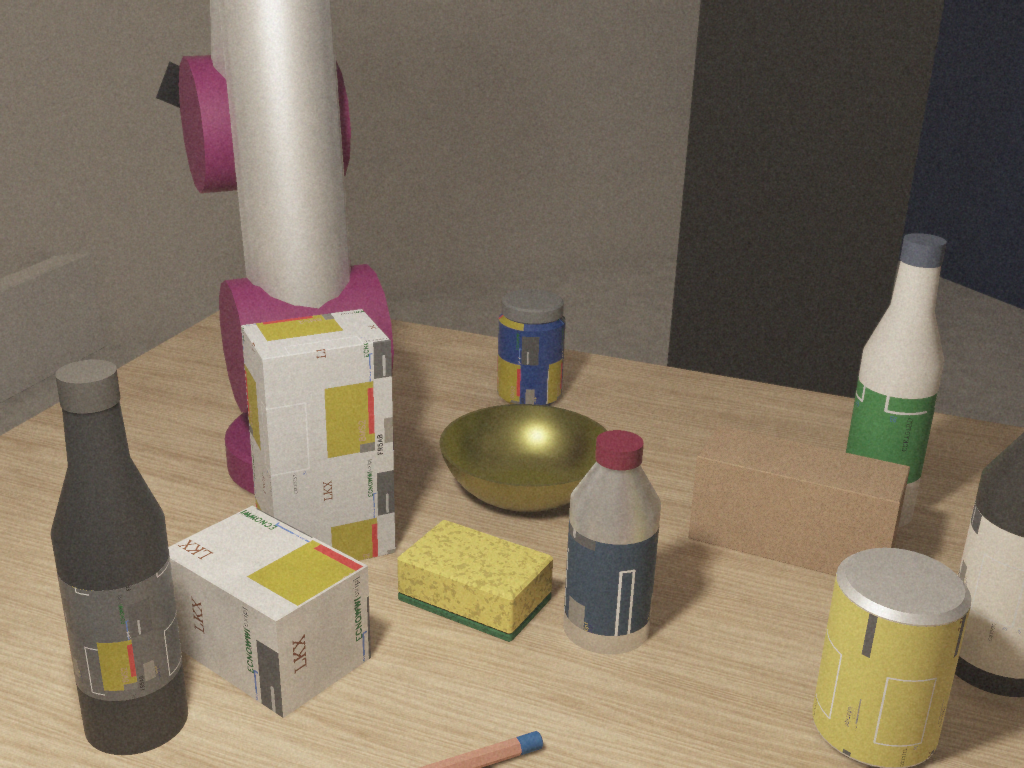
the bowl at <521, 454> distance from the box at <323, 428> (centimeters):
24
the bowl at <521, 454> range from camera (centimeters):
98
distance camera to the box at <323, 428> (centimeters):
78
depth of the sponge at <475, 579> (centimeters):
76
